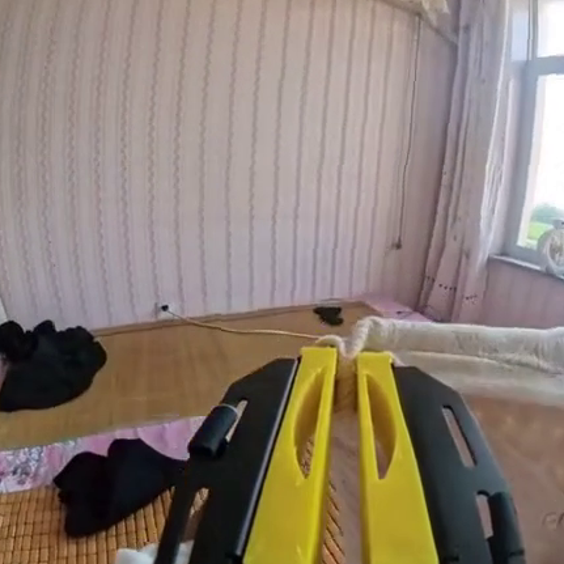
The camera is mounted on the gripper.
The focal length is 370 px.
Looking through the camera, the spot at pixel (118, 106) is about 1.60 meters away.
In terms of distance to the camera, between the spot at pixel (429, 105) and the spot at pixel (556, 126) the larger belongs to the spot at pixel (429, 105).
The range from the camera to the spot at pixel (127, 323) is 1.85 meters.
